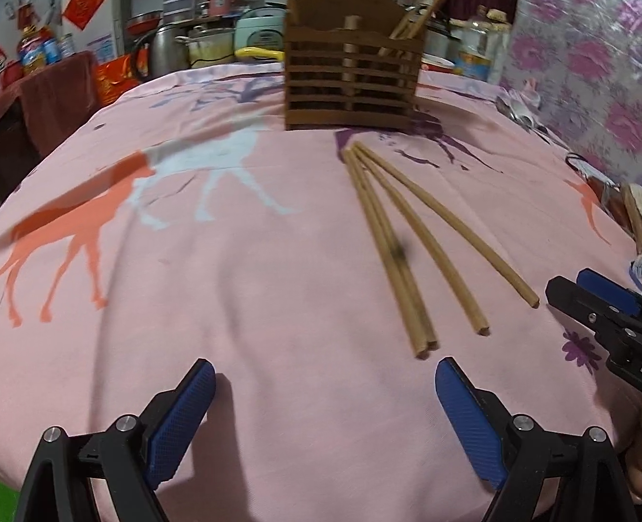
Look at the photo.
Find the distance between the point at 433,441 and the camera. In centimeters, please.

Approximately 9.7 cm.

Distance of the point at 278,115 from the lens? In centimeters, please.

Approximately 32.3 cm.

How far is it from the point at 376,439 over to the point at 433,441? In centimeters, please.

Approximately 2.4 cm.

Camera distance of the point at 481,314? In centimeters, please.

Approximately 13.9 cm.

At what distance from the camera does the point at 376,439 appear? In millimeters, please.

Approximately 98 mm.

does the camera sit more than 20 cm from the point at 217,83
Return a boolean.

True

